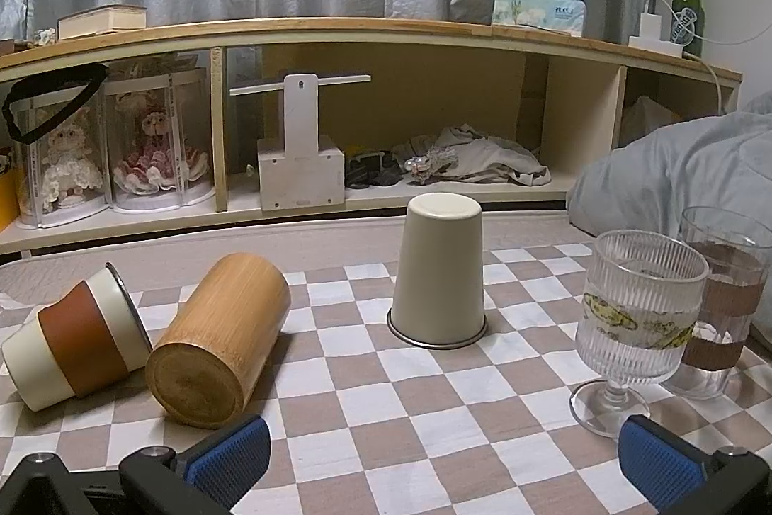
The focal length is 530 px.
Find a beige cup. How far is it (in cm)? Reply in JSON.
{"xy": [438, 266], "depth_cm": 38.4}
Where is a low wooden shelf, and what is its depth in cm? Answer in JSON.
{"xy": [422, 32], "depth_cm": 71.0}
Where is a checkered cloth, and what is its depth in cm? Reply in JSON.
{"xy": [374, 416], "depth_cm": 33.3}
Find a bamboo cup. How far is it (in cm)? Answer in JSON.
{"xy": [219, 348], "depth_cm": 28.5}
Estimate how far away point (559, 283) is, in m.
0.507
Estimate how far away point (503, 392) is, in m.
0.362
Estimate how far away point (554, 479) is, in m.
0.291
